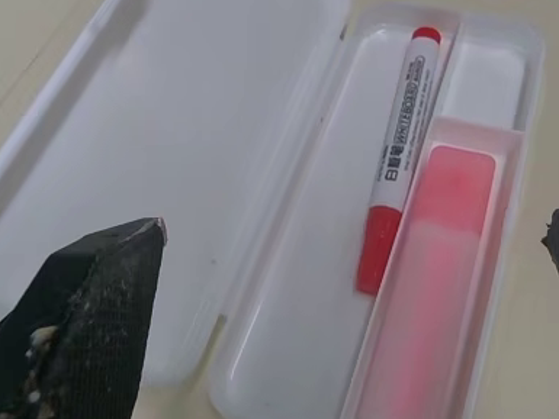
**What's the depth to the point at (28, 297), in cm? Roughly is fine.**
Around 7 centimetres.

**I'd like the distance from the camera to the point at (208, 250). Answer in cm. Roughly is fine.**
Around 21 centimetres.

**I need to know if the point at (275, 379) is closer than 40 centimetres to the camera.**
Yes.

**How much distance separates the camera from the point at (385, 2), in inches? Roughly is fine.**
Around 11 inches.

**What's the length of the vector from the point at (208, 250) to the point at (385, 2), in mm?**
Around 149 millimetres.

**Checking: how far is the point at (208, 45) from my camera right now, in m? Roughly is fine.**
Around 0.21 metres.

